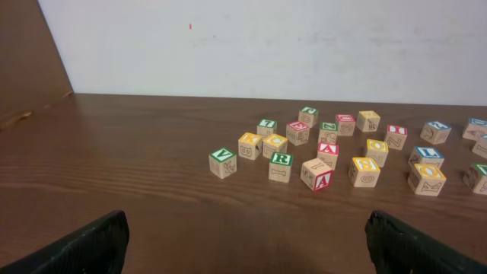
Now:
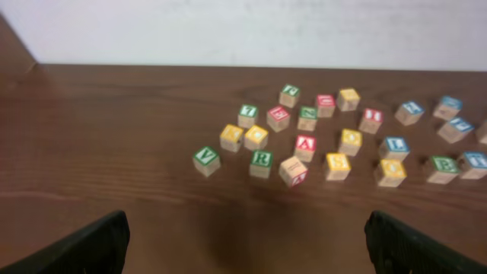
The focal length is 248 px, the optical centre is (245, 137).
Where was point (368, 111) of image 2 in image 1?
[391, 127]
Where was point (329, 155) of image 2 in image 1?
[354, 159]
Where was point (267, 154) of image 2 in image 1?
[287, 156]
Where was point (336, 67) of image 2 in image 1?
[353, 100]
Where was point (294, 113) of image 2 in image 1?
[313, 132]
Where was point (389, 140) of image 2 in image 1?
[420, 148]
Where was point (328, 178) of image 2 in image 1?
[356, 184]
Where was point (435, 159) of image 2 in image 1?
[478, 166]
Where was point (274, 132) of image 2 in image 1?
[293, 145]
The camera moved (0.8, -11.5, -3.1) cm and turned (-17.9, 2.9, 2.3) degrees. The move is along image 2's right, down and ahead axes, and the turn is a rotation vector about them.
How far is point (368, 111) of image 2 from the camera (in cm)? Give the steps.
In image 1: (391, 127)
Lens distortion: small
Without the rotation = (391, 127) rotated by (17.9, -2.9, -2.3) degrees = (381, 41)
Parallax in y = 41 - 111 = -70 px
Pixels from centre = 41 - 137 = -96 px
Depth = (focal length × move down - pixels from centre × move ahead) / parallax = (248 × (-11.5) - (-96) × (-3.1)) / (-70) = (-2852 - 297.6) / (-70) = -3149.6 / (-70) = 45.0 cm
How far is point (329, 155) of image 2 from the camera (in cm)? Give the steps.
In image 1: (354, 159)
Lens distortion: small
Without the rotation = (354, 159) rotated by (17.9, -2.9, -2.3) degrees = (341, 77)
Parallax in y = 77 - 155 = -78 px
Pixels from centre = 77 - 137 = -60 px
Depth = (focal length × move down - pixels from centre × move ahead) / parallax = (248 × (-11.5) - (-60) × (-3.1)) / (-78) = (-2852 - 186) / (-78) = -3038 / (-78) = 38.9 cm
